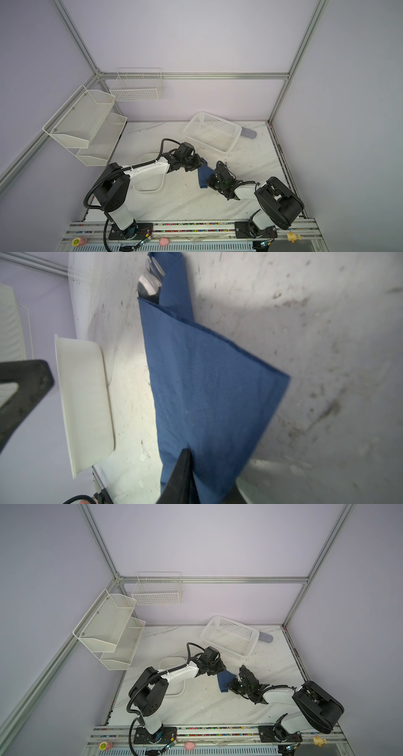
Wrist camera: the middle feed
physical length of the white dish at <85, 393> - 211 millimeters
